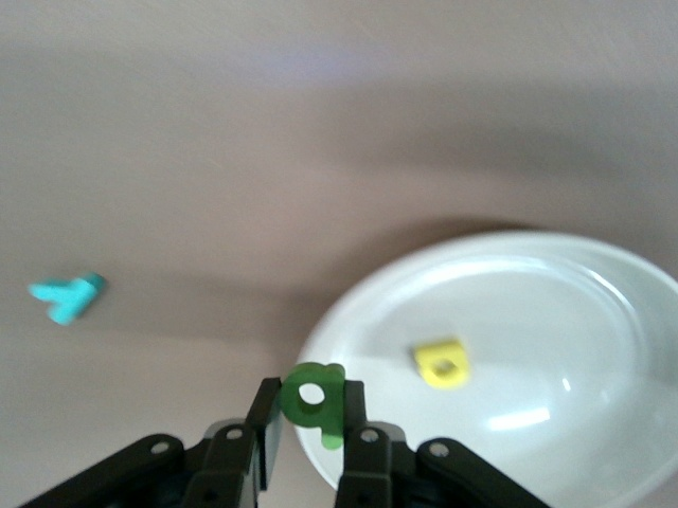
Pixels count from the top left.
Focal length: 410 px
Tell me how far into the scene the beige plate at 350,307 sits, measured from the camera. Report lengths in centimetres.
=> ~17.8 cm
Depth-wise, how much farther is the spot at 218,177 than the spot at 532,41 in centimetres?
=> ~2.9 cm
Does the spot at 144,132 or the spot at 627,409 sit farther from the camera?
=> the spot at 627,409
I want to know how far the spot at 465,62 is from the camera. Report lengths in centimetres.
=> ~15.6 cm
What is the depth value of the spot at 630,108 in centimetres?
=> ~16.0 cm
